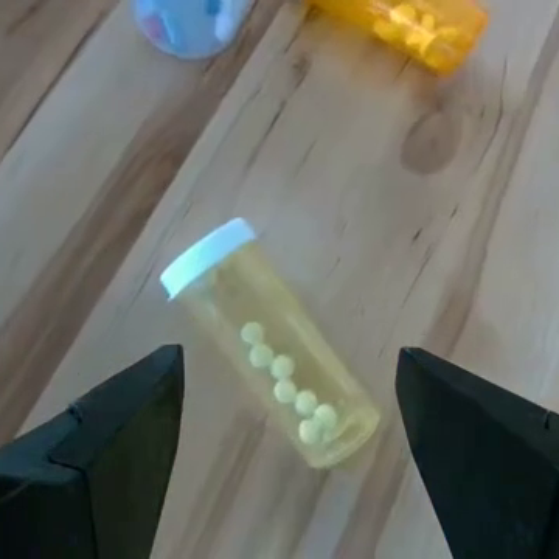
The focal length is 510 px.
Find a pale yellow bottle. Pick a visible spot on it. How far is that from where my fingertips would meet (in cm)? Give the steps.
Where the fingertips would meet: pixel (301, 371), depth ~ 11.0 cm
Pale yellow bottle: pixel (222, 280), depth ~ 13.1 cm
Forward = object depth - fingertip depth = 13.1 - 11.0 = 2.1 cm
Right of the fingertips ~ -1.8 cm
Down from the fingertips ~ -2.0 cm
Distance = sqrt(forward**2 + right**2 + down**2) = sqrt(2.1**2 + (-1.8)**2 + (-2.0)**2) = 3.4 cm
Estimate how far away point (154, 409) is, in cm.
8.0
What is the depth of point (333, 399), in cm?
13.0
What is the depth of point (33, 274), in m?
0.133
